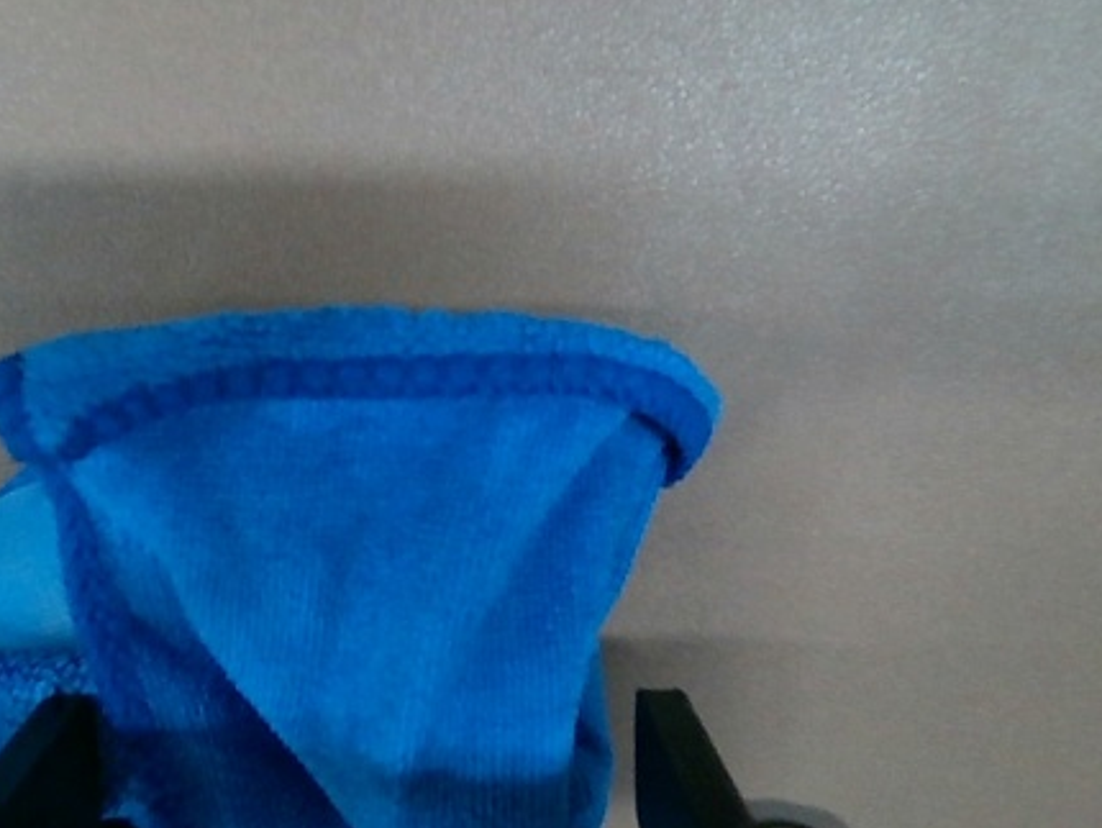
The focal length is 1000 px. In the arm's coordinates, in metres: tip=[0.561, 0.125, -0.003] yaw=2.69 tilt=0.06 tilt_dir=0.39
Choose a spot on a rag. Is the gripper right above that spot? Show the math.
Rag: pixel (349, 537)
Going straight down, the gripper lands at: (366, 718)
Error right in the picture ≈ 0.002 m
Error up in the picture ≈ 0.042 m
Picture right, in the arm's axes = (cos(yaw), sin(yaw)) = (cos(2.69), sin(2.69)) = (-0.900, 0.436)
Picture up, in the arm's axes = (-sin(yaw), cos(yaw)) = (-0.436, -0.900)
Move = error right * picture right + error up * picture up = 0.002 * (-0.900, 0.436) + 0.042 * (-0.436, -0.900) = (-0.020, -0.037) m
Target = tip + move = (0.561, 0.125) + (-0.020, -0.037) = (0.541, 0.088) m
Length of the move = sqrt((-0.020)^2 + (-0.037)^2) = 0.042 m
Lined up (within 0.02 m)? 0.042 >= 0.02, so no
